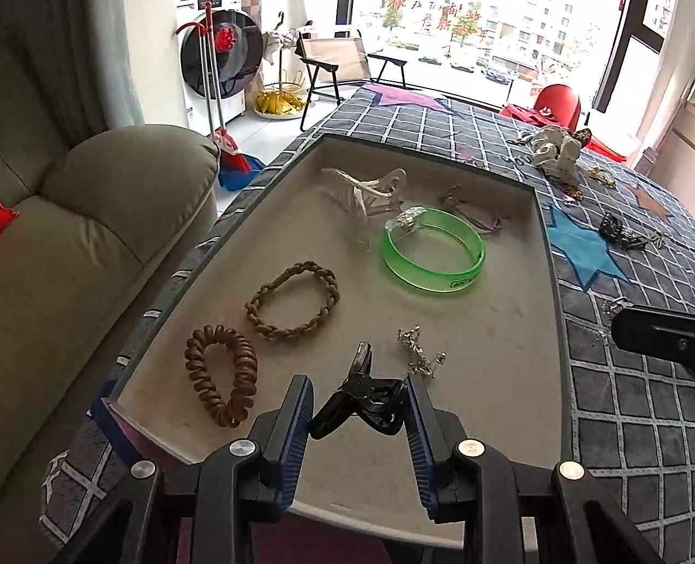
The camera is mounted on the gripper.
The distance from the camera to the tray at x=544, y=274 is 21cm.
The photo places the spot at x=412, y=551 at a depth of 12cm.
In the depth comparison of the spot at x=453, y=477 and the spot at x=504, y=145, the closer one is the spot at x=453, y=477.
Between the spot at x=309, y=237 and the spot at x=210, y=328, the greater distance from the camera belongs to the spot at x=309, y=237.
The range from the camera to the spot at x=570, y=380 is 18cm.
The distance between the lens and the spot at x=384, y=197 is 25cm.
